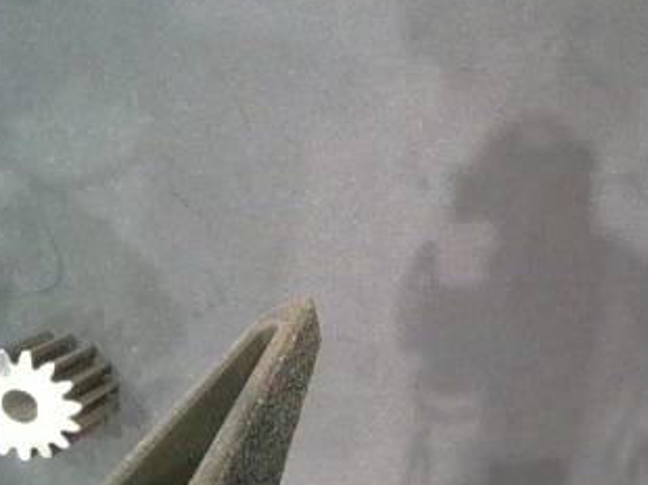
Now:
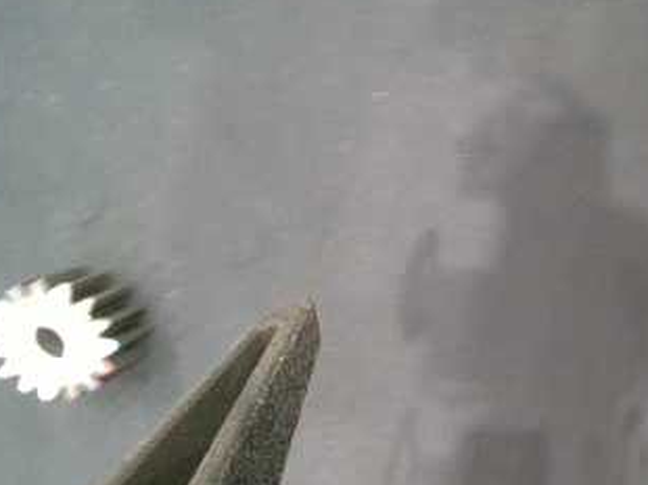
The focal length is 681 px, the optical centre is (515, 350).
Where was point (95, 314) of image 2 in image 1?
[58, 377]
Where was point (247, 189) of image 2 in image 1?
[197, 243]
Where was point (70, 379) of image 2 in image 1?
[42, 439]
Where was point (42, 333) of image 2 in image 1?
[15, 396]
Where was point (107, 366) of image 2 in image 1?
[78, 424]
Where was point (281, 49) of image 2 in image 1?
[216, 110]
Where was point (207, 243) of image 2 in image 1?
[165, 298]
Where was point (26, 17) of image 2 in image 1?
out of view
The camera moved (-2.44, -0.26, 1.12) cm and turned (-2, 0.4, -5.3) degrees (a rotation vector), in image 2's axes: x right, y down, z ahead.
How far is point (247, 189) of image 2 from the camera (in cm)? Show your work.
In image 1: (197, 243)
Lens distortion: small
With the camera's turn undone = (197, 243) rotated by (2, -0.4, 5.3) degrees = (201, 189)
Parallax in x = 201 − 247 = -46 px
Pixels from centre = 201 − 515 = -314 px
Depth = (focal length × move right − pixels from centre × move ahead) / parallax = (681 × (-2.44) − (-314) × 1.12) / (-46) = (-1661.64 − (-351.68)) / (-46) = -1309.96 / (-46) = 28.5 cm
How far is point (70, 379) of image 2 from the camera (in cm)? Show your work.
In image 1: (42, 439)
Lens distortion: small
With the camera's turn undone = (42, 439) rotated by (2, -0.4, 5.3) degrees = (31, 371)
Parallax in x = 31 − 70 = -39 px
Pixels from centre = 31 − 515 = -484 px
Depth = (focal length × move right − pixels from centre × move ahead) / parallax = (681 × (-2.44) − (-484) × 1.12) / (-39) = (-1661.64 − (-542.08)) / (-39) = -1119.56 / (-39) = 28.7 cm
